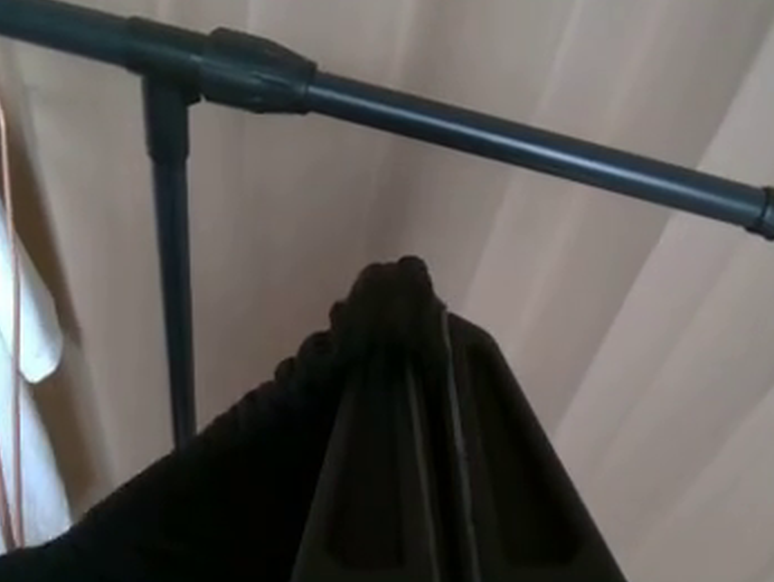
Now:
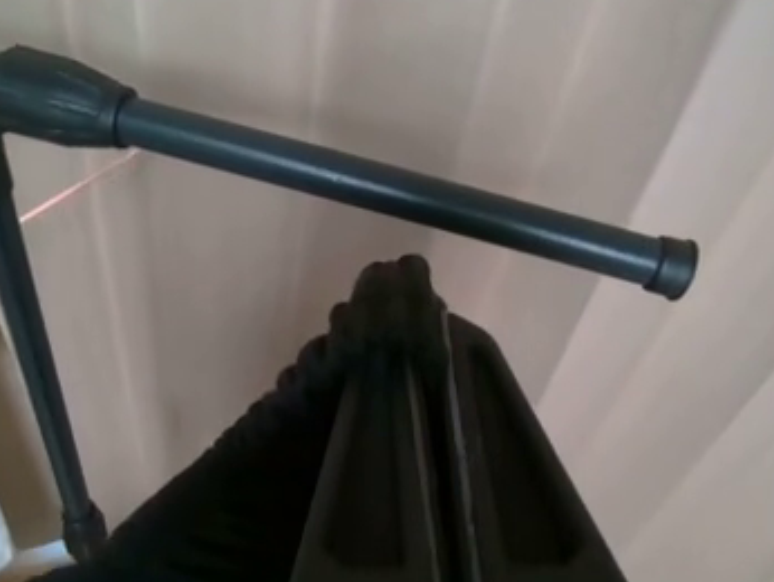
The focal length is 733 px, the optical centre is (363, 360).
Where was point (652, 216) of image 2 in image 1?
hidden
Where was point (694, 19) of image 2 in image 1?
[744, 17]
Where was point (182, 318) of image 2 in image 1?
[246, 298]
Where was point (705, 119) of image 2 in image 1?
[750, 107]
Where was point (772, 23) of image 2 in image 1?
out of view
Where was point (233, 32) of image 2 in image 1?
[324, 29]
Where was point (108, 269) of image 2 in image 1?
hidden
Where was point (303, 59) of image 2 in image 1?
[384, 53]
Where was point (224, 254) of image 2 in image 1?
[294, 235]
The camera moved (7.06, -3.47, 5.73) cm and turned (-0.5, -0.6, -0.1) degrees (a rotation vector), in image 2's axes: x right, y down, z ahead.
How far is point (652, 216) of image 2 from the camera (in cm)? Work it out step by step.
In image 1: hidden, so can't triangulate
Estimated depth ≈ 56.3 cm
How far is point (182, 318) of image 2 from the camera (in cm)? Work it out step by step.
In image 1: (246, 298)
Lens distortion: small
Corrected for the turn = (246, 298) rotated by (0.5, 0.6, 0.1) degrees = (254, 291)
Shift in x = 254 - 182 = 72 px
Pixels from centre = 254 - 363 = -109 px
Depth = (focal length * move right - pixels from centre * move ahead) / shift = (733 * 7.06 - (-109) * 5.73) / 72 = (5174.98 - (-624.57)) / 72 = 5799.55 / 72 = 80.5 cm
